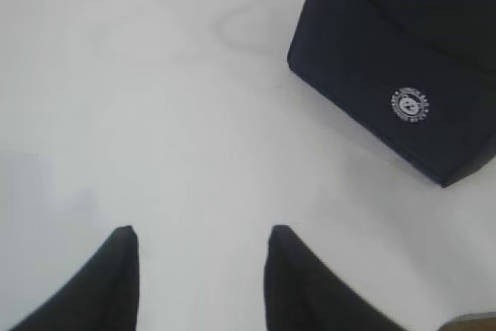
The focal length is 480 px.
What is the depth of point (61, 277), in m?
0.362
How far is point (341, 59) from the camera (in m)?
0.423
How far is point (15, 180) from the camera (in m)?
0.421
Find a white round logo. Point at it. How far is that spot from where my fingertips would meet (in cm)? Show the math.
Where the fingertips would meet: at (201, 260), depth ≈ 12.0 cm
White round logo: at (409, 103), depth ≈ 38.6 cm
Ahead = object depth - fingertip depth = 38.6 - 12.0 = 26.6 cm
Right of the fingertips ≈ 17.2 cm
Down from the fingertips ≈ -5.6 cm
Straight-line distance = √(ahead² + right² + down²) = √(26.6² + 17.2² + (-5.6)²) = 32.2 cm
